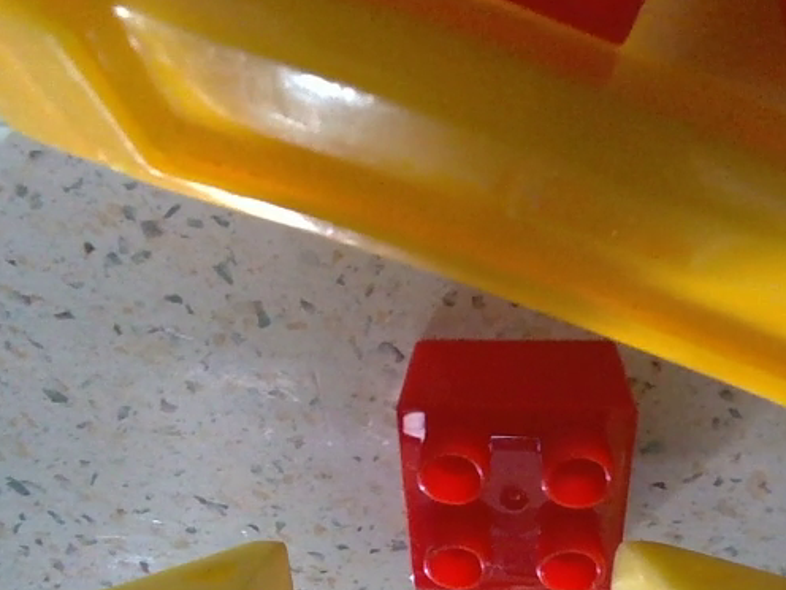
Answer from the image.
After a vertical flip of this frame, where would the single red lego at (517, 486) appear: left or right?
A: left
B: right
B
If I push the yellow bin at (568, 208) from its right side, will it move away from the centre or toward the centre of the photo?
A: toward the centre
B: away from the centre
A
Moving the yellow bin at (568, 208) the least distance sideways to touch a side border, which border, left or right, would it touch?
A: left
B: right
B
